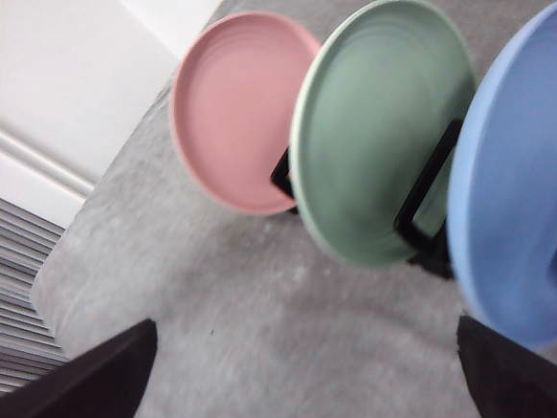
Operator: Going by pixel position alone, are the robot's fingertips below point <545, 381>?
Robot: No.
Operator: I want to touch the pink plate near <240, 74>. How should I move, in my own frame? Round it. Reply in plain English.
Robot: The pink plate near <240, 74> is 0.07 m to the left, 0.06 m up and 0.37 m forward.
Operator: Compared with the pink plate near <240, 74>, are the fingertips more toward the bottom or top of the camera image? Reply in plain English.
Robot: The fingertips are nearer the bottom of the camera image than the pink plate near <240, 74>.
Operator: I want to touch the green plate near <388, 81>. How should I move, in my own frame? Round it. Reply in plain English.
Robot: The green plate near <388, 81> is 0.06 m to the right, 0.06 m up and 0.24 m forward.
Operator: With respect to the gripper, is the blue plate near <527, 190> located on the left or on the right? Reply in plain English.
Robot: The answer is right.
